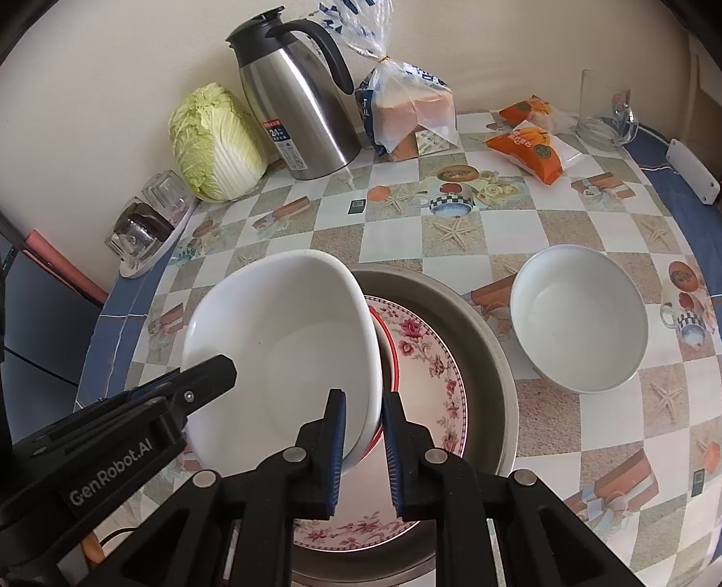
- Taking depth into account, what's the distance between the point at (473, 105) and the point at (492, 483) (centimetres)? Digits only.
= 55.3
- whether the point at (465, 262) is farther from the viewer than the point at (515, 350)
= yes
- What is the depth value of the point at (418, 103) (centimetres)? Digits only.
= 30.3
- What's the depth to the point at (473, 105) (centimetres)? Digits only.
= 41.8
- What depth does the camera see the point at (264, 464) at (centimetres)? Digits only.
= 6.8
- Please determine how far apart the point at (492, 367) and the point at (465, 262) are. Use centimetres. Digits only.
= 13.8
